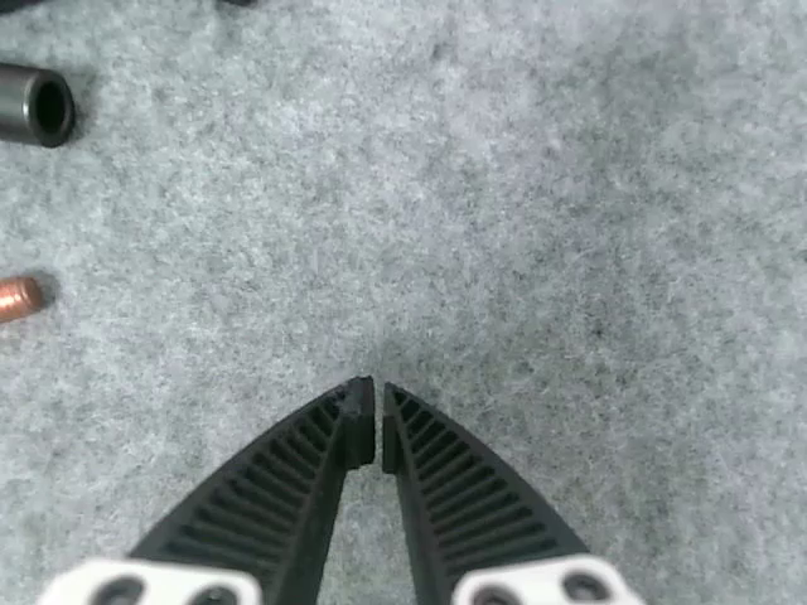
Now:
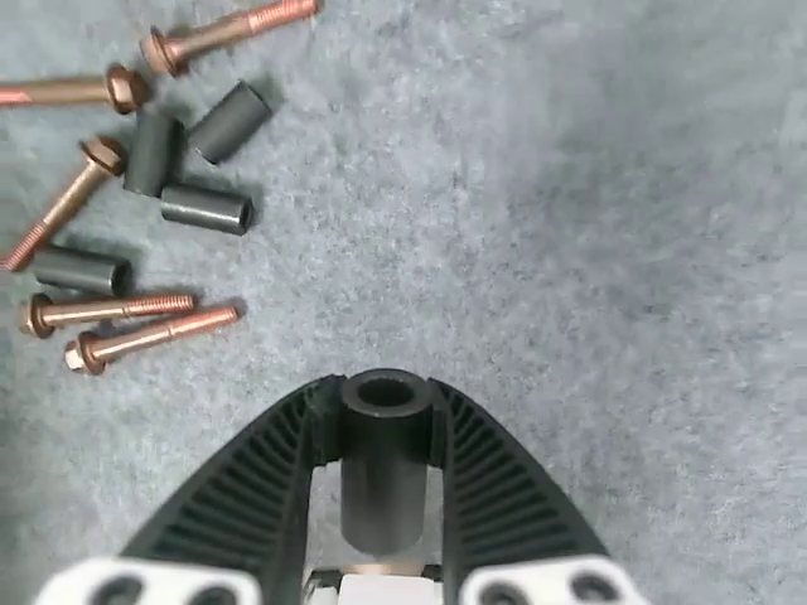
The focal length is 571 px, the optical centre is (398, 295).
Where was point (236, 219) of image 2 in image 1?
[22, 108]
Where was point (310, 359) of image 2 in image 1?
[179, 382]
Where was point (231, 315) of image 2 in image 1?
[18, 301]
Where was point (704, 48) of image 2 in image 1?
out of view
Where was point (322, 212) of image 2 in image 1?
[202, 111]
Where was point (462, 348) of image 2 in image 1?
[469, 346]
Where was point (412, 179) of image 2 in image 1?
[362, 50]
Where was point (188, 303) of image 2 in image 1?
out of view
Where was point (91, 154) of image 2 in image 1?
out of view
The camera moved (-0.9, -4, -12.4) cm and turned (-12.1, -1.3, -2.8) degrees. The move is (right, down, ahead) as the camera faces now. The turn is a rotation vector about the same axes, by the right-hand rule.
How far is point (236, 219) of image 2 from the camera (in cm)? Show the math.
Match in image 1: (22, 108)
Lens distortion: small
With the camera's turn undone = (22, 108) rotated by (12.1, 1.3, 2.8) degrees = (16, -54)
Parallax in y = -54 - 219 = -273 px
Pixels from centre = -54 - 295 = -349 px
Depth = (focal length * move down - pixels from centre * move ahead) / parallax = (571 * (-4) - (-349) * (-12.4)) / (-273) = (-2284 - 4327.6) / (-273) = -6611.6 / (-273) = 24.2 cm
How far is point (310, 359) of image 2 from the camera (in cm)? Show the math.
Match in image 1: (179, 382)
Lens distortion: small
With the camera's turn undone = (179, 382) rotated by (12.1, 1.3, 2.8) degrees = (194, 250)
Parallax in x = 194 - 310 = -116 px
Pixels from centre = 194 - 398 = -204 px
Depth = (focal length * move right - pixels from centre * move ahead) / parallax = (571 * (-0.9) - (-204) * (-12.4)) / (-116) = (-513.9 - 2529.6) / (-116) = -3043.5 / (-116) = 26.2 cm
